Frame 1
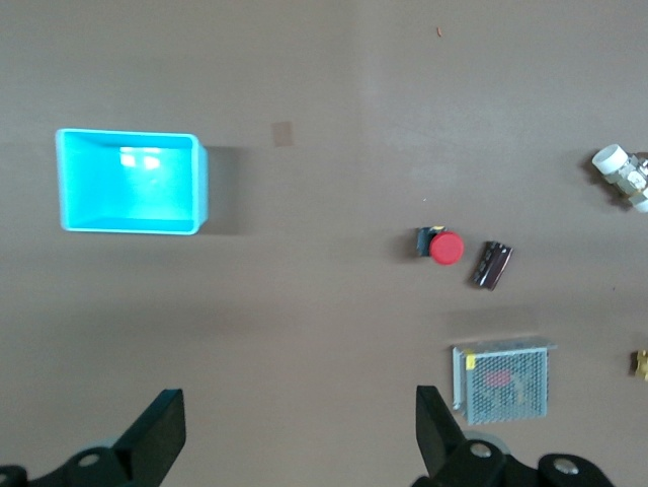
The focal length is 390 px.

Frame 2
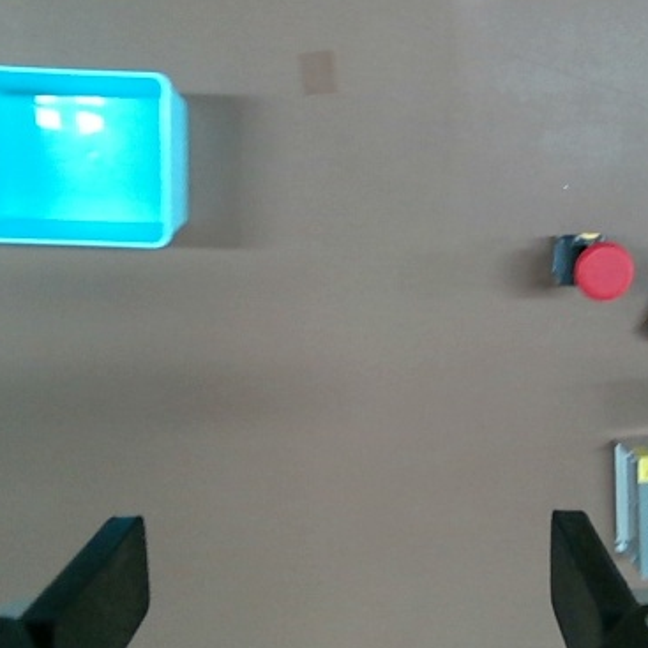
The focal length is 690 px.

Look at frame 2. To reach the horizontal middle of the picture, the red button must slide left.
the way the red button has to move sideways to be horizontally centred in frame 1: left.
